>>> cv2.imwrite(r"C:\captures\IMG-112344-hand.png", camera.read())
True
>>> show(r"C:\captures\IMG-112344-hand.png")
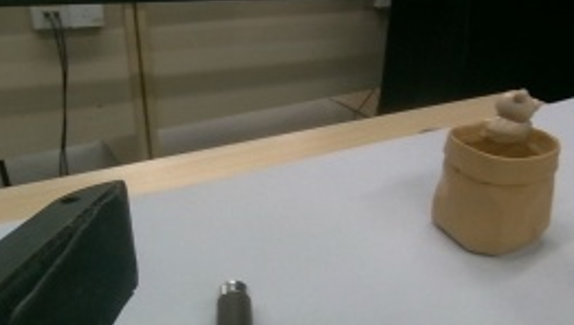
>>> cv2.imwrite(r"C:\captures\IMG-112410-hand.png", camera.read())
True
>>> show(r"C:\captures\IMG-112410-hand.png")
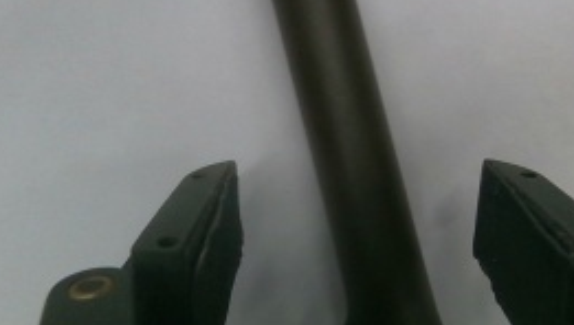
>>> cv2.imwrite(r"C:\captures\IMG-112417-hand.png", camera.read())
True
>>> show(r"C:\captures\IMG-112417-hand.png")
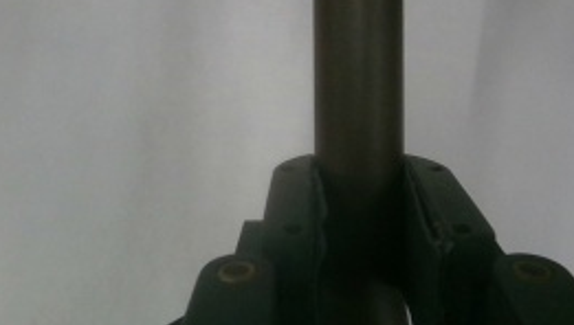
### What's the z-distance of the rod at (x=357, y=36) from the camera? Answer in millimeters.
81 mm

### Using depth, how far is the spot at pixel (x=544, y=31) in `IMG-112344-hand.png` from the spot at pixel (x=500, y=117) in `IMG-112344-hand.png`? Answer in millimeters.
994 mm

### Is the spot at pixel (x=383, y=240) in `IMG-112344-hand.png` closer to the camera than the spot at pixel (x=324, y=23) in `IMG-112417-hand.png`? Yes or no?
no

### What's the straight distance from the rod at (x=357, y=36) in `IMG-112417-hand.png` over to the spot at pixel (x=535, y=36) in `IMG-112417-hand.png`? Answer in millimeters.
141 mm

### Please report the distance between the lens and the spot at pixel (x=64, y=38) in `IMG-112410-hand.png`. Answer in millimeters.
122 mm

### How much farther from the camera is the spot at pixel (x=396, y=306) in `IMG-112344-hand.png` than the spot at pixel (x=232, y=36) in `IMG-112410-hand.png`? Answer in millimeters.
160 mm

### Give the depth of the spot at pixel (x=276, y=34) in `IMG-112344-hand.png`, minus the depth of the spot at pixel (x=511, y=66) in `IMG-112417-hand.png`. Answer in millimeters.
1430 mm

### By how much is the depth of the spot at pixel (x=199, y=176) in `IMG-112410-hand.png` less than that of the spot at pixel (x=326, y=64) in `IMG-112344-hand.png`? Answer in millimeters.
1681 mm

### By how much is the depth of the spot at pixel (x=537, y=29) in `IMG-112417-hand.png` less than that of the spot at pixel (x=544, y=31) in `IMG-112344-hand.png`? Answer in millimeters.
969 mm

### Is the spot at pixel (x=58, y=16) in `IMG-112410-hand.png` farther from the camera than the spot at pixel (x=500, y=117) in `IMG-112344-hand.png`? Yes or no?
no

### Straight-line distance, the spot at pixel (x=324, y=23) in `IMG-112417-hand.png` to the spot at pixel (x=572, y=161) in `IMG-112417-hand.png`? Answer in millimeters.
146 mm

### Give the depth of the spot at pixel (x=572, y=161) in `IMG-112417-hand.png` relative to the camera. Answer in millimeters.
181 mm

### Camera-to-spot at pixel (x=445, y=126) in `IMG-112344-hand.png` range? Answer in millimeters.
594 mm

